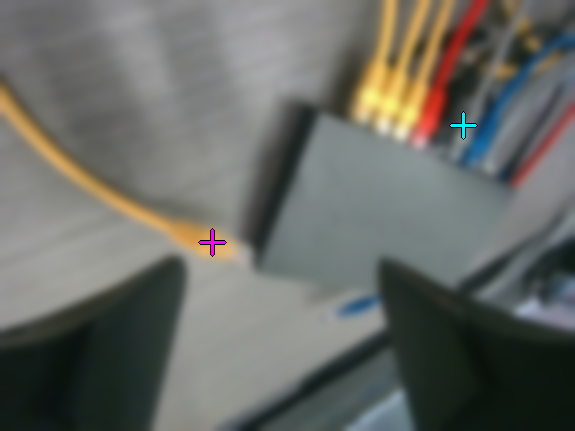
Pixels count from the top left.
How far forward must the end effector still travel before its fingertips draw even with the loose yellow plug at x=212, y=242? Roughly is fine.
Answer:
3 centimeters
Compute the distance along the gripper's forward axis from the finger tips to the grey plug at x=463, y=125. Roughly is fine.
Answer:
10 centimeters
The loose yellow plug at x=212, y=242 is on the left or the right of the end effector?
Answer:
left
